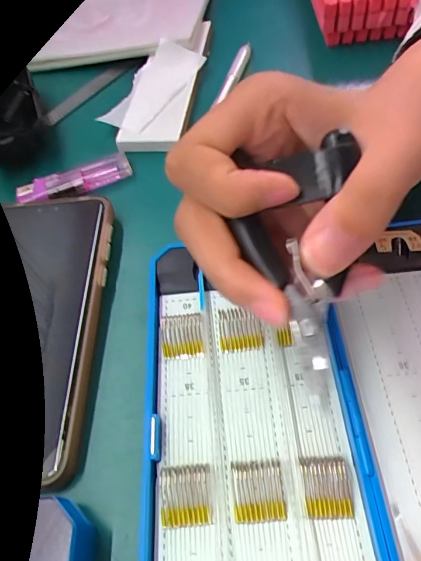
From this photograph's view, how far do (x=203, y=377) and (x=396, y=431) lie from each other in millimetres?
85

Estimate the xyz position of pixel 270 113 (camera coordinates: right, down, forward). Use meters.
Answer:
(0.022, -0.061, 0.148)

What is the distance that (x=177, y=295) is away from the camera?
0.214 meters

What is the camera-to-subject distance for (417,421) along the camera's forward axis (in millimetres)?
169

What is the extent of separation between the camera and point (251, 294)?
137 millimetres

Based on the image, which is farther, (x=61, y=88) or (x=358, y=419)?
(x=61, y=88)

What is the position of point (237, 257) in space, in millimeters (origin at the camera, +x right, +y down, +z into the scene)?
(10, -8, 143)

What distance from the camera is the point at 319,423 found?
17.2 centimetres

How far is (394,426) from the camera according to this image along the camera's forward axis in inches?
6.62

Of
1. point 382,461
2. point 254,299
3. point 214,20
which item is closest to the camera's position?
point 254,299

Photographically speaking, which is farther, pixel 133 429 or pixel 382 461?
pixel 133 429

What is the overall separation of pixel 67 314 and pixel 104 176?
29.48 inches

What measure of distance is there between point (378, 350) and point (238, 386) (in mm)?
66

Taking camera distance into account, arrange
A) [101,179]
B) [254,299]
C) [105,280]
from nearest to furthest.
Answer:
[254,299] < [105,280] < [101,179]

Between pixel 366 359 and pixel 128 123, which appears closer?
pixel 366 359

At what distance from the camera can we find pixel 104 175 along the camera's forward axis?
0.932 ft

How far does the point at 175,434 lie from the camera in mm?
177

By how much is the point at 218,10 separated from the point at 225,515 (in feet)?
1.678

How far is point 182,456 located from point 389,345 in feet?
0.350

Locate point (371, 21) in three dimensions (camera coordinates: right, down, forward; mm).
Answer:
(131, -210, 327)

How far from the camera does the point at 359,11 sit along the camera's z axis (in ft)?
1.047

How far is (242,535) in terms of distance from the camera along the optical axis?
154 millimetres

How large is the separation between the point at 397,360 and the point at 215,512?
103 mm
